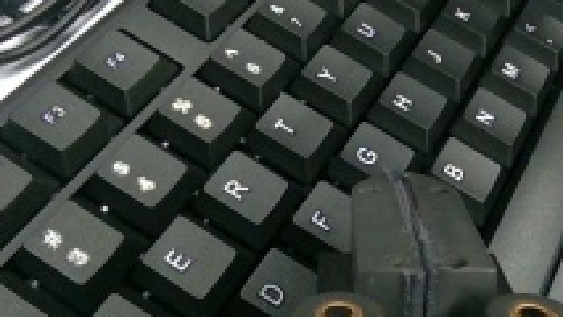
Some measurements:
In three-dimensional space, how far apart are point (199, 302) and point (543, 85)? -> 10.3 cm
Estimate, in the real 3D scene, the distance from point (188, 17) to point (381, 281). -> 9.6 cm
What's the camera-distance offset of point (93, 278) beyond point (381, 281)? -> 3.7 cm
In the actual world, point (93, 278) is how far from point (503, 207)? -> 8.9 cm
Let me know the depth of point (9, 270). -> 11.3 cm
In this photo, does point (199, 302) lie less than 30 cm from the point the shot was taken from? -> yes
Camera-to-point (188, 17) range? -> 14.5 cm
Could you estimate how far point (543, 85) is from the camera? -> 14.6 cm
